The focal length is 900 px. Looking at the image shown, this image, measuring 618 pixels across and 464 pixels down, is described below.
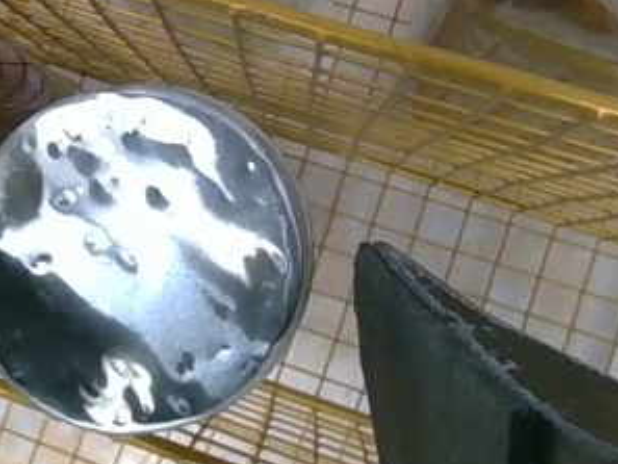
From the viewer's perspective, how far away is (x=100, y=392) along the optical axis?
14.2cm

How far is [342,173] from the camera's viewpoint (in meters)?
0.320

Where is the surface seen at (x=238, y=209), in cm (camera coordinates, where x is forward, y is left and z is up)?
(14.2, 1.1, 0.4)

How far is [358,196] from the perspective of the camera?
32.4cm

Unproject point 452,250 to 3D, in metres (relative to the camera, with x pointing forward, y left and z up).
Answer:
(0.325, -0.048, -0.006)

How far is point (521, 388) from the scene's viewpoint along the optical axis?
0.092 meters

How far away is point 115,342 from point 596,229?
210 millimetres

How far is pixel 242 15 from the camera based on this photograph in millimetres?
130

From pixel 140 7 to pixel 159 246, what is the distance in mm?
38

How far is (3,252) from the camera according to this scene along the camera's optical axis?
0.141 metres

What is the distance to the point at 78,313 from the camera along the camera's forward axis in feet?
0.463

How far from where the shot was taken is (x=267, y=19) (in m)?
0.128

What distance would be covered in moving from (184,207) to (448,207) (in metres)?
0.194

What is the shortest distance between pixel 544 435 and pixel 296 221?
0.225 ft

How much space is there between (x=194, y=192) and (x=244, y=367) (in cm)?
2.8

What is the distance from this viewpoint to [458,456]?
10.3 cm

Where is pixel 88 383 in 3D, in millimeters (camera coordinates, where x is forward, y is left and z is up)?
(142, 35, -24)
